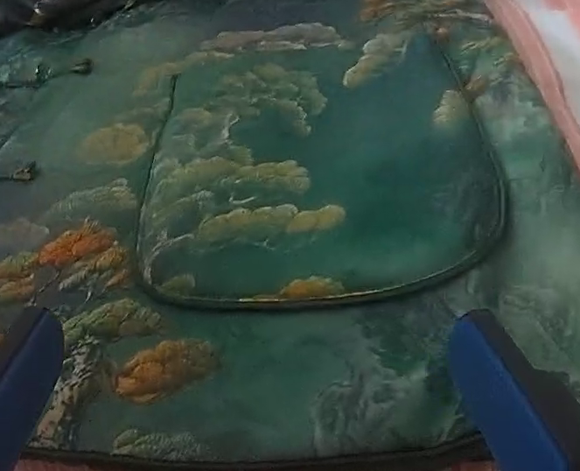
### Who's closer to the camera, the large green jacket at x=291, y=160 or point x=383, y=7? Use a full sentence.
The nearer to the camera, of the large green jacket at x=291, y=160 and point x=383, y=7, is the large green jacket at x=291, y=160.

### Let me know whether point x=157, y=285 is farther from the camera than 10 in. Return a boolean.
False

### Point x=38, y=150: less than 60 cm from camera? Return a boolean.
True

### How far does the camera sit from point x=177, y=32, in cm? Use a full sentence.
From the lens, point x=177, y=32 is about 30.4 cm away.

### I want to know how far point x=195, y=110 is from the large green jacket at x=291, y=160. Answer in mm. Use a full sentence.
Taking depth into account, point x=195, y=110 and the large green jacket at x=291, y=160 are 61 mm apart.

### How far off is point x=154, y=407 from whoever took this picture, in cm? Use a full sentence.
Measured from the camera, point x=154, y=407 is 15.6 cm away.

